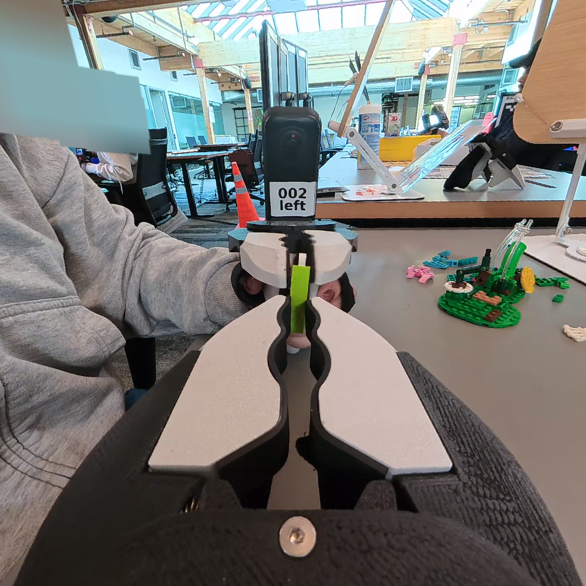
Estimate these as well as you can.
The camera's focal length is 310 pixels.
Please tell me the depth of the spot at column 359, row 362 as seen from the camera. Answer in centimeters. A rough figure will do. 9 centimeters.
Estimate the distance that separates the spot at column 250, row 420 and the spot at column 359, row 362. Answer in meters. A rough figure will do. Roughly 0.04 meters in a straight line.
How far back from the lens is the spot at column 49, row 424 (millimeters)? 249 millimeters.
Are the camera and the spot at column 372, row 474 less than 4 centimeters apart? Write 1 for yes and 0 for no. 0
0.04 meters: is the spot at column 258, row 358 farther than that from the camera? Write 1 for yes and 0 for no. 1
